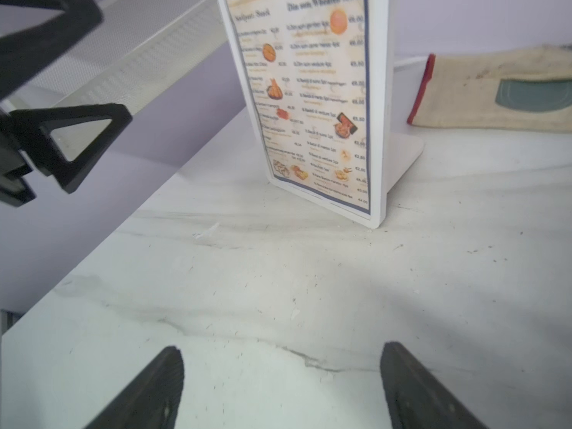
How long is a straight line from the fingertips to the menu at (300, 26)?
about 205 mm
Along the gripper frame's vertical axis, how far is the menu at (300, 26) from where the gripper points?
up by 117 mm
